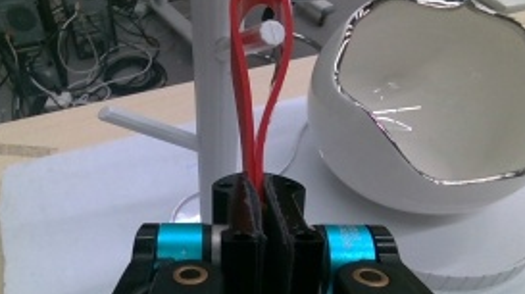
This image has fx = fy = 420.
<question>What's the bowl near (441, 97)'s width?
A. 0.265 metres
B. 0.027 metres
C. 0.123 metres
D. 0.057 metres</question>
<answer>C</answer>
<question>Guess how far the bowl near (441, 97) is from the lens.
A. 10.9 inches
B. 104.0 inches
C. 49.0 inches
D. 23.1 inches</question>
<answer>A</answer>
